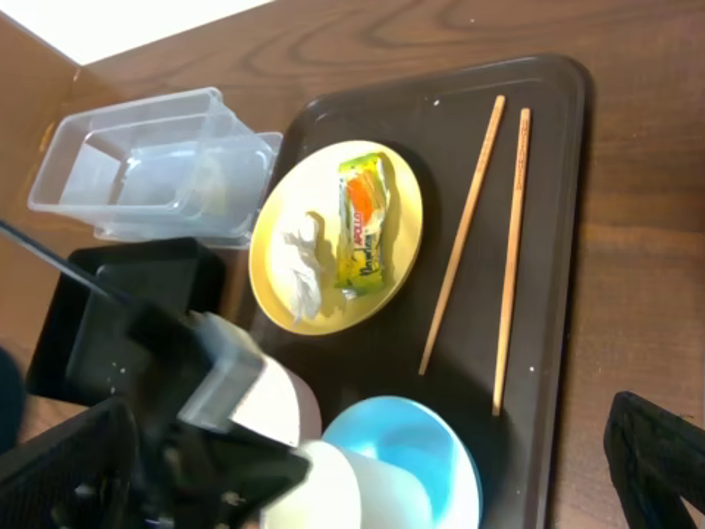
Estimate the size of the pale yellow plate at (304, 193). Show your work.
Physical span: about 18.3 cm
Opposite edges: (290, 330), (382, 146)
Apparent span = sqrt((382 - 290)^2 + (330 - 146)^2) = 206 px
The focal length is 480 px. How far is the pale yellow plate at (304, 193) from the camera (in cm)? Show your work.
Distance from the camera = focal length * physical span / apparent span = 480 * 18.3 / 206 = 42.6 cm
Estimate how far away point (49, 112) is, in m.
0.89
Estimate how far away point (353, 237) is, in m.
0.42
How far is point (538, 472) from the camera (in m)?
0.30
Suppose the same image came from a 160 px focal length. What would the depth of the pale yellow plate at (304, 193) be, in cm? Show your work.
Distance from the camera = focal length * physical span / apparent span = 160 * 18.3 / 206 = 14.2 cm
